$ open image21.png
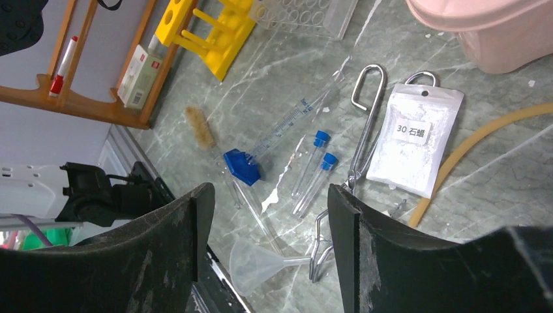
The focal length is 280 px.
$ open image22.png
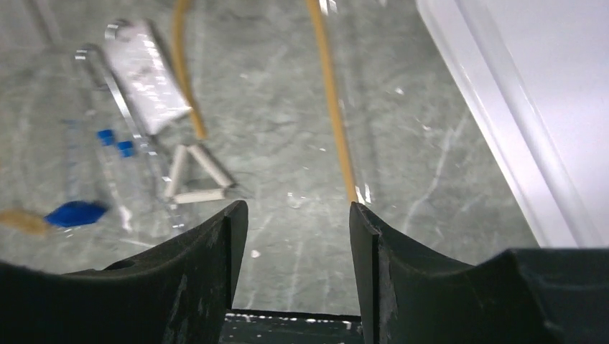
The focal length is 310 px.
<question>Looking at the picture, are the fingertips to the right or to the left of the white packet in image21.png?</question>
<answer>left</answer>
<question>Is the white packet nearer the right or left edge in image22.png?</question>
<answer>left</answer>
